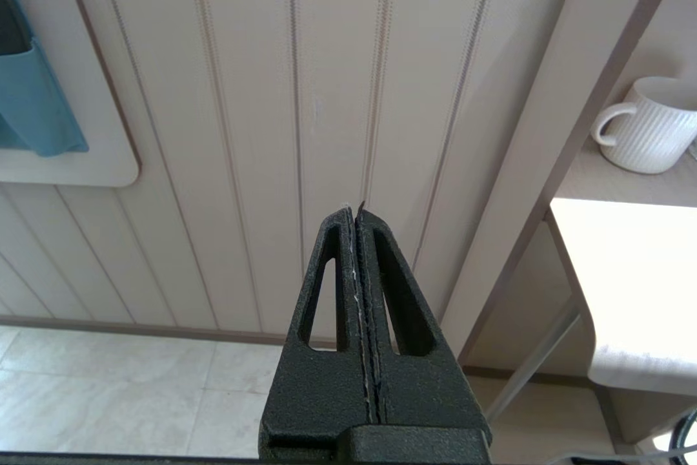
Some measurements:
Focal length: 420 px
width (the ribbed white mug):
12.0 centimetres.
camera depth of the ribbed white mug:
46.2 centimetres.
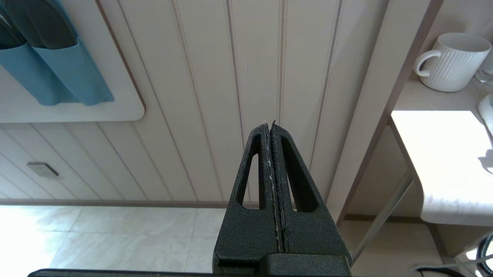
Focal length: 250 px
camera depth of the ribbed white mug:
45.4 centimetres.
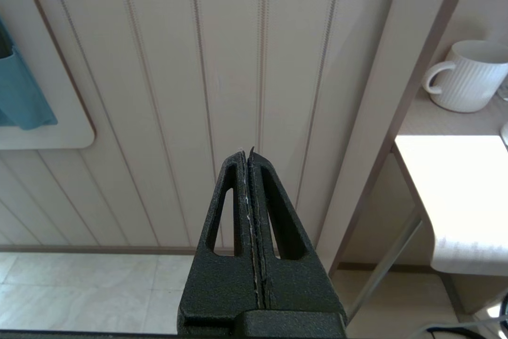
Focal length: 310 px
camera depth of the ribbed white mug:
49.0 centimetres.
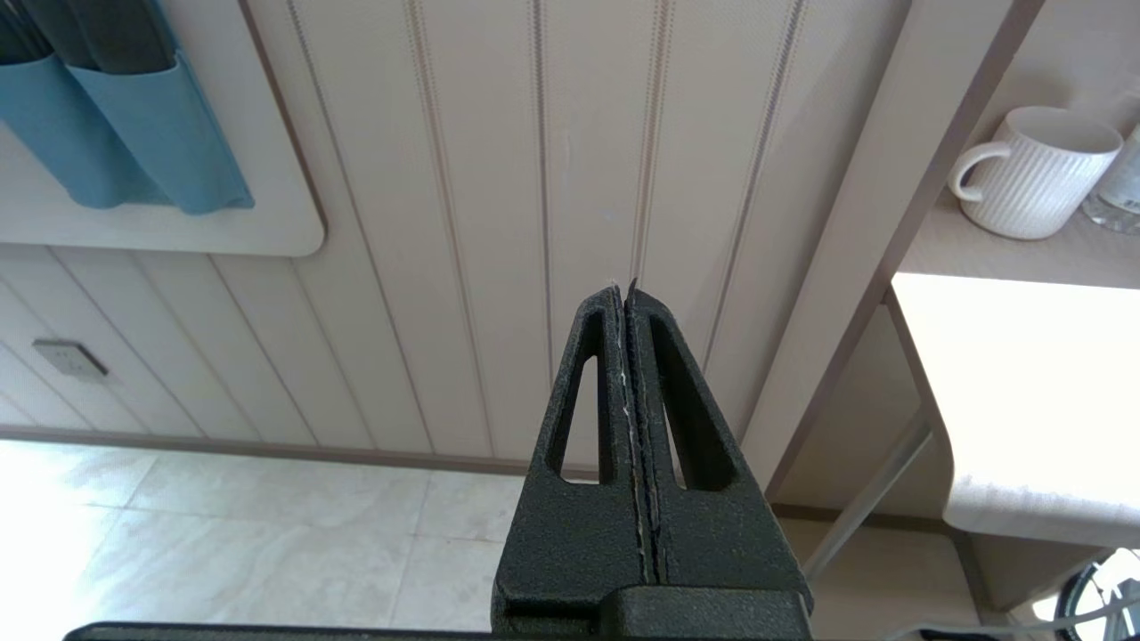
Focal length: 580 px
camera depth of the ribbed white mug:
50.2 centimetres.
